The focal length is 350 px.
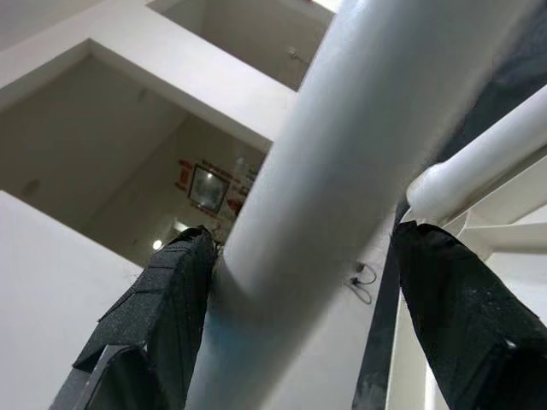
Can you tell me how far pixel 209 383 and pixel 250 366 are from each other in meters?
0.013

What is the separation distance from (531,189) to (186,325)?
364mm

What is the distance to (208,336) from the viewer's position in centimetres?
9.1

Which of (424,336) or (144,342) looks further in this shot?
(424,336)

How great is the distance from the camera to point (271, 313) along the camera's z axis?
0.274ft

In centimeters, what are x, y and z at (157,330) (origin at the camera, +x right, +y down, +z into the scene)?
(-2.1, 2.3, 6.2)

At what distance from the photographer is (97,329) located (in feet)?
0.204

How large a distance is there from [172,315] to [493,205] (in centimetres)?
39.1

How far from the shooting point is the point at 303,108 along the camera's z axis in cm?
7.3

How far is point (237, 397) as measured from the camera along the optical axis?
9.4 centimetres

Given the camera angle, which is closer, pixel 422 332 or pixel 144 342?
pixel 144 342

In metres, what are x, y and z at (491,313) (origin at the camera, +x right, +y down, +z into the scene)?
(0.039, 0.020, 0.062)

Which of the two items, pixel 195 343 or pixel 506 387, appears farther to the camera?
pixel 195 343

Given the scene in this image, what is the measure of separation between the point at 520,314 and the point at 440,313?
0.017 m

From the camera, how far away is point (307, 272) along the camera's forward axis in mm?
79

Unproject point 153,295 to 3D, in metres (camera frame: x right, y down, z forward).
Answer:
(-0.023, 0.018, 0.066)

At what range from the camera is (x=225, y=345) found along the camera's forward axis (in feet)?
0.292

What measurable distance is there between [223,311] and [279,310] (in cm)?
1.4

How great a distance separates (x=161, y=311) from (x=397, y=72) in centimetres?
6.2

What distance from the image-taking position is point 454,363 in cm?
7.1

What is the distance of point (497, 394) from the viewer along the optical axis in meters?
0.059
